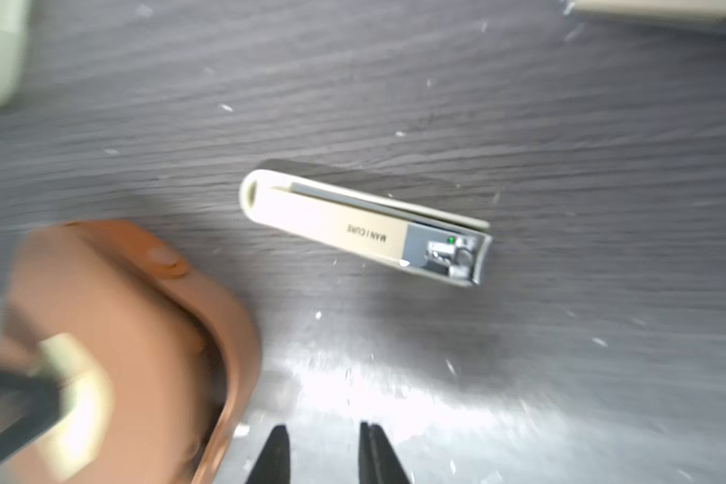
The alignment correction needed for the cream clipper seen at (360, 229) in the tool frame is 0.6 cm right and 3.6 cm up.
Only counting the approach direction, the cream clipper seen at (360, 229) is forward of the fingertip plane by 4.5 cm.
